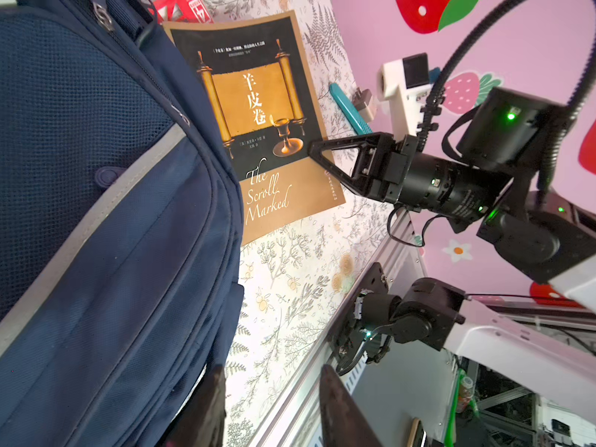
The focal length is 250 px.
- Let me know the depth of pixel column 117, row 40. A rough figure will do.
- roughly 167mm
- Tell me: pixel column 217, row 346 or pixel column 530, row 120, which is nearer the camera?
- pixel column 217, row 346
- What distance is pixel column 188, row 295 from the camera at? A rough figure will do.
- roughly 171mm
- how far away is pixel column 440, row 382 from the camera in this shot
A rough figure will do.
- roughly 715mm
